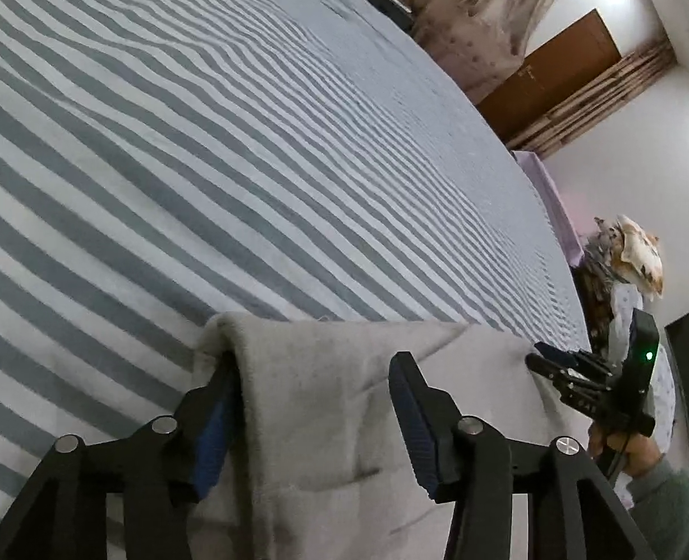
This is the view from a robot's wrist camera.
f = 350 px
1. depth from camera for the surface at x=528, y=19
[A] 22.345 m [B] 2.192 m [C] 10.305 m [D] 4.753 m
B
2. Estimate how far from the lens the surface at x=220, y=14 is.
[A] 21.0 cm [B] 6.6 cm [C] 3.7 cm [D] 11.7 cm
A
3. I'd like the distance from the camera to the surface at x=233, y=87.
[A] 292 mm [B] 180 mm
B
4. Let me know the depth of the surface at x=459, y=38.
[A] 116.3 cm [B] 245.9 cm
B
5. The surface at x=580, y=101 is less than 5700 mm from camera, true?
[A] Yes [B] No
A
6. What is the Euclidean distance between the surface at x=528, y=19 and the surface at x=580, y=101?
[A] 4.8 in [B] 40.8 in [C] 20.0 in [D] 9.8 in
B
